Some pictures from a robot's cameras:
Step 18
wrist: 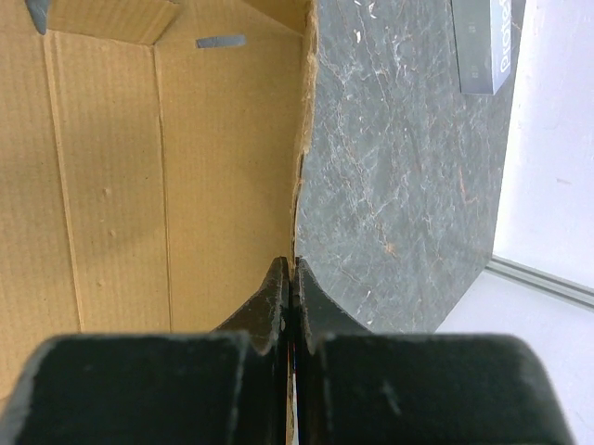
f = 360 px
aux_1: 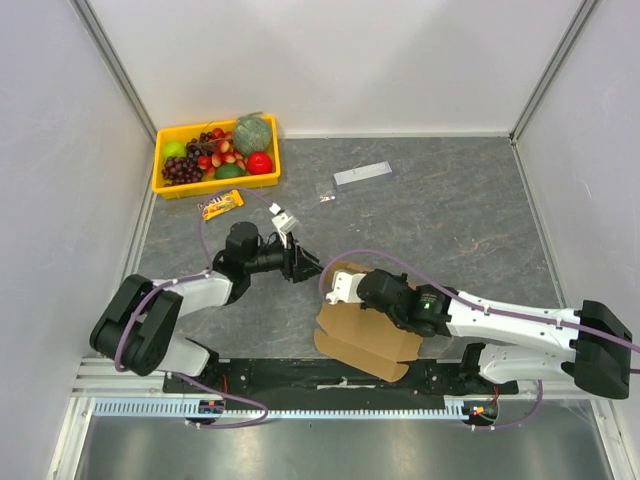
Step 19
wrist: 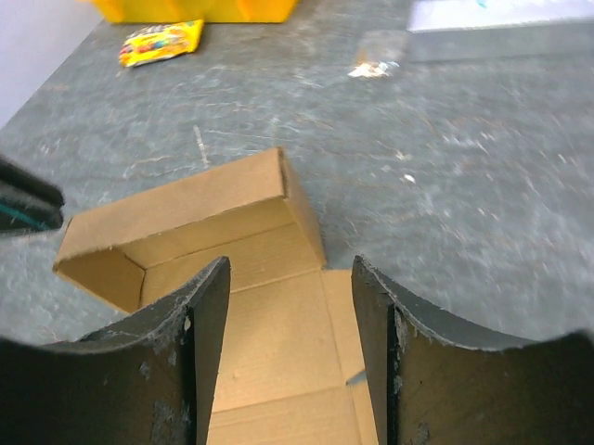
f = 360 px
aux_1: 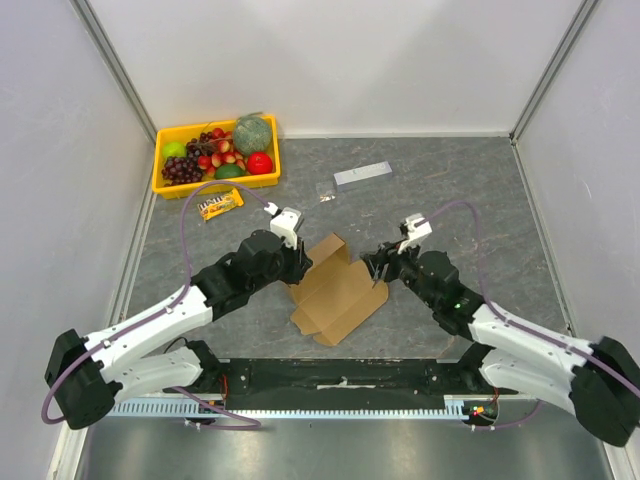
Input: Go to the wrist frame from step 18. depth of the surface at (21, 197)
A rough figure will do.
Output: 16 centimetres
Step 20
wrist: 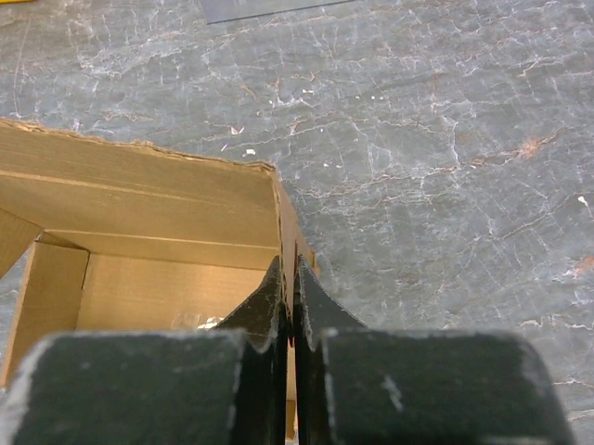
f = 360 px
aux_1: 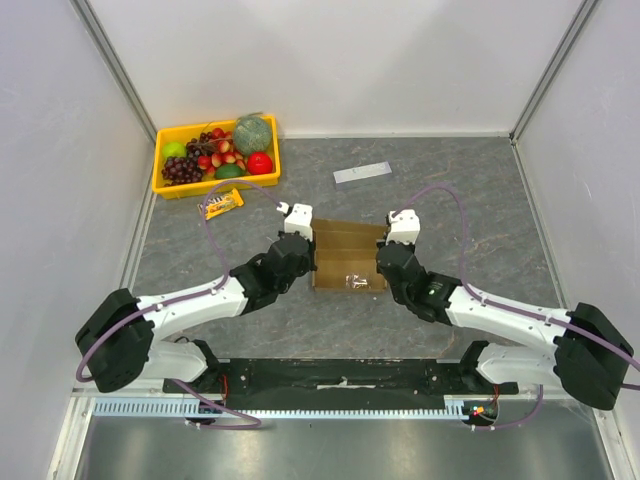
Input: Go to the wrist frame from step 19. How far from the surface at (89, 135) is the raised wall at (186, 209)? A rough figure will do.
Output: 32 centimetres
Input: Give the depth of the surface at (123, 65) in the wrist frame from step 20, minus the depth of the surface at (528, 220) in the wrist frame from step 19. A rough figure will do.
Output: 7 centimetres
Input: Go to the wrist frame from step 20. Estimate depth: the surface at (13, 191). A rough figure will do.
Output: 17 centimetres
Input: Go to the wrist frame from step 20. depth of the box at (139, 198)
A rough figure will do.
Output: 16 centimetres
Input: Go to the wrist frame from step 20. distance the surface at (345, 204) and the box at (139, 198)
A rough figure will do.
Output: 17 centimetres
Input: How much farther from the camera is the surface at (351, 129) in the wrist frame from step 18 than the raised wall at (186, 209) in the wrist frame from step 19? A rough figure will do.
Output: 6 centimetres
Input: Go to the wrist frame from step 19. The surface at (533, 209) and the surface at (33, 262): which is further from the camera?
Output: The surface at (33, 262)
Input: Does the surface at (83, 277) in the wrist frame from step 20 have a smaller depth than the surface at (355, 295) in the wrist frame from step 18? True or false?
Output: True
